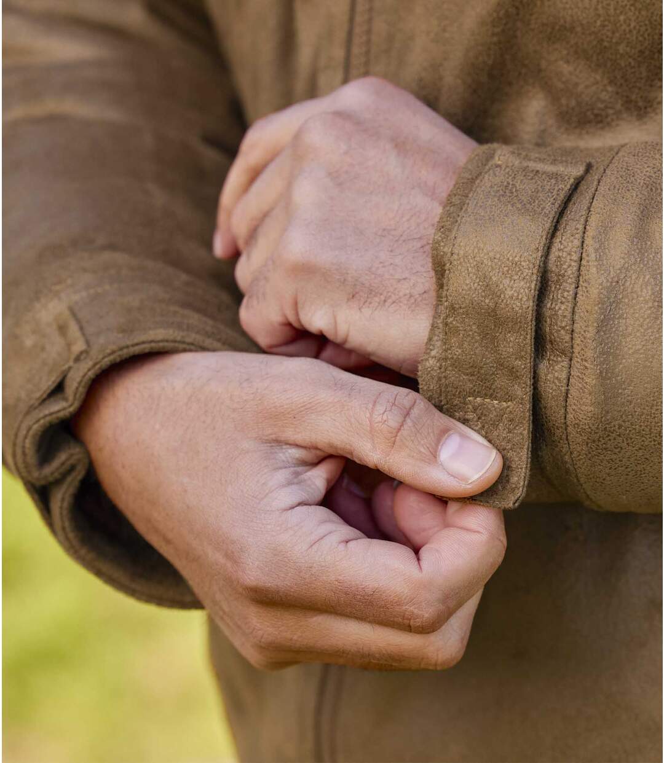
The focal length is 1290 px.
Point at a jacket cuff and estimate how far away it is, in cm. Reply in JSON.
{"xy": [495, 298], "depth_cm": 41.5}
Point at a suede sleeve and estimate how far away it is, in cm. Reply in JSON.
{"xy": [554, 320], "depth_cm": 41.3}
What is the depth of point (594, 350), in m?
0.406
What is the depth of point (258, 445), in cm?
44.6
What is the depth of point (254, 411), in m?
0.448
